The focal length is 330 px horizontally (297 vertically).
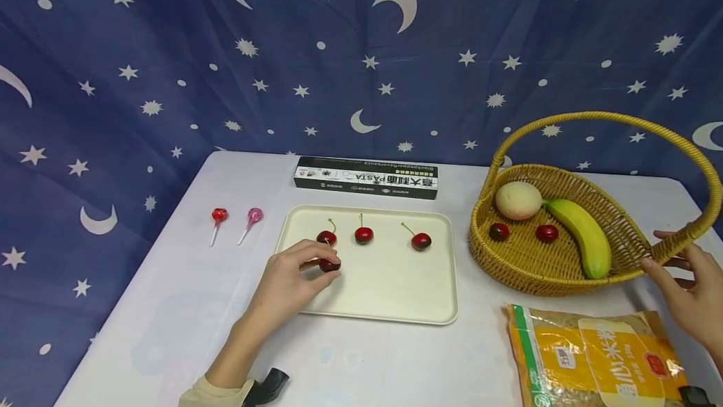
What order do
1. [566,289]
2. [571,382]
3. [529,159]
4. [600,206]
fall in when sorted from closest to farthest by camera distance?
[571,382], [566,289], [600,206], [529,159]

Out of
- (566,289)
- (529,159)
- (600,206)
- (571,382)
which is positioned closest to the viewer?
(571,382)

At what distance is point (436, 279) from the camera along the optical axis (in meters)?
0.543

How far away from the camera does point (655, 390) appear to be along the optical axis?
1.370 feet

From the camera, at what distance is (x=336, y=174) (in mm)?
655

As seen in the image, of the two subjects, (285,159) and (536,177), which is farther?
(285,159)

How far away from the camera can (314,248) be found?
1.505 feet

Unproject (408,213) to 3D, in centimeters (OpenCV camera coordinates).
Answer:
(8.9, 2.0, 62.4)

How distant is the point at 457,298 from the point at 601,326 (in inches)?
7.47

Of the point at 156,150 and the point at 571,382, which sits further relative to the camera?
the point at 156,150

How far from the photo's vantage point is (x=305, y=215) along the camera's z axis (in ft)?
2.037

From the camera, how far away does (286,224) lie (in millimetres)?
613

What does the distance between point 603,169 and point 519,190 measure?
11.15 inches

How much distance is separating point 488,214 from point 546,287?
179 millimetres

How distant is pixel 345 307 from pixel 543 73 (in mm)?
522

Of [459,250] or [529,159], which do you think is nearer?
[459,250]

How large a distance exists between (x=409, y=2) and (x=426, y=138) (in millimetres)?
290

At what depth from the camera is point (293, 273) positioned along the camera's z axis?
1.392 feet

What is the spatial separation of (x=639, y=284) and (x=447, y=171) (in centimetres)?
39.4

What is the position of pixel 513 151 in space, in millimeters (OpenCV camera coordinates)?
(311, -118, 672)

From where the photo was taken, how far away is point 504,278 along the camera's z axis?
526 mm

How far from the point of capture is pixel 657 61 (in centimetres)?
49.4

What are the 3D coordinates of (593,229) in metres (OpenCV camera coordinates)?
(0.380, 0.047, 0.544)
